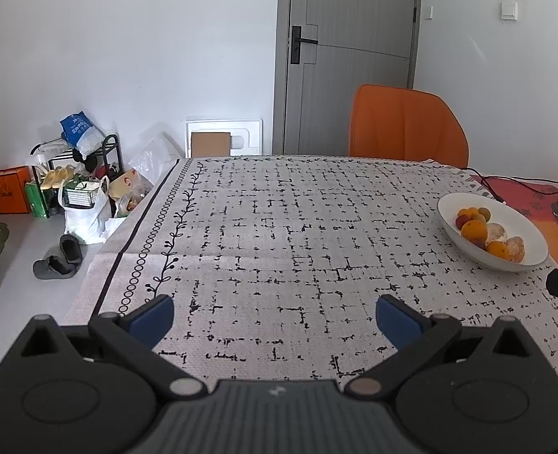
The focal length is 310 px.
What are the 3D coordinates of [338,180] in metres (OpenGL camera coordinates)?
(0.112, 0.088, -0.567)

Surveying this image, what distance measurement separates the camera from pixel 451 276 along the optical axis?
1.134ft

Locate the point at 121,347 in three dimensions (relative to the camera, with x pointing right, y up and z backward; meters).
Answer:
(-0.041, -0.032, -0.068)

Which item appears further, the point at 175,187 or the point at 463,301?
the point at 175,187

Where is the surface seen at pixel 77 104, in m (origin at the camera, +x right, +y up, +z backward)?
(-1.315, 0.800, -1.572)

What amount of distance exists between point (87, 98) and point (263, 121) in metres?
1.170

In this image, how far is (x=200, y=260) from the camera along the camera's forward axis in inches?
14.00

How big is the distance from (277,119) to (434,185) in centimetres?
136.8

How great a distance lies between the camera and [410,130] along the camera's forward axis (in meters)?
0.936

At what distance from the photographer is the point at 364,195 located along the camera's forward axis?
52.1cm

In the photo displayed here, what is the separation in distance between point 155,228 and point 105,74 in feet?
5.601

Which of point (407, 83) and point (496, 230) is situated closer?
point (496, 230)

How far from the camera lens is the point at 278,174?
0.583 m

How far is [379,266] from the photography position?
36.4cm

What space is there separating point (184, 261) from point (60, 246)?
5.050ft

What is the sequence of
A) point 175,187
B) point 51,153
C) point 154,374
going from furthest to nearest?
point 51,153
point 175,187
point 154,374

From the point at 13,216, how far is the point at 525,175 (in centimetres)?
314.6

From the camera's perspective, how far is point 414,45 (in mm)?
1545

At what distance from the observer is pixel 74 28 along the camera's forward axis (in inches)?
50.85

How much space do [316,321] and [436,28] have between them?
181.3 centimetres

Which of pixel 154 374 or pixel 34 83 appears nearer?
pixel 154 374

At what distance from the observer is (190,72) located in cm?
158.5

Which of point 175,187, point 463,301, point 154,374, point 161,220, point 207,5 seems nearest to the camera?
point 154,374
